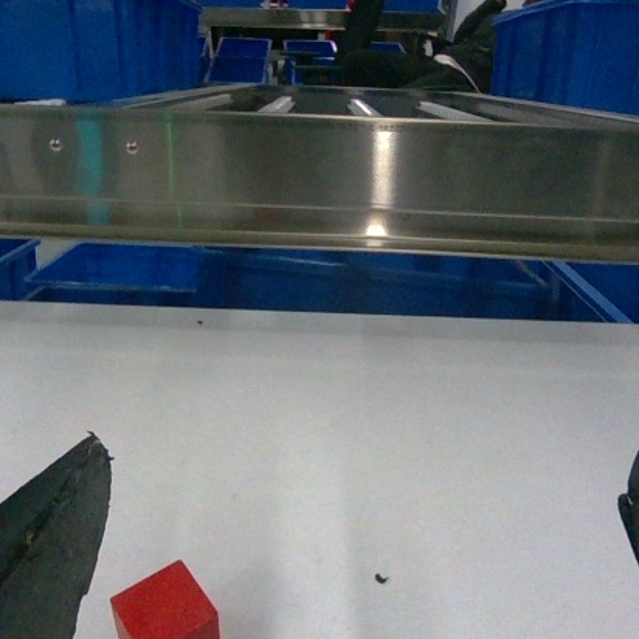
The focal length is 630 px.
[request] Do I correct left or right to get aligned with the red block?
[reply] left
[request] Depth reading at the red block?
[reply] 26.7 centimetres
[request] To aim the TCP right at the red block, is that up or down in the image?
[reply] down
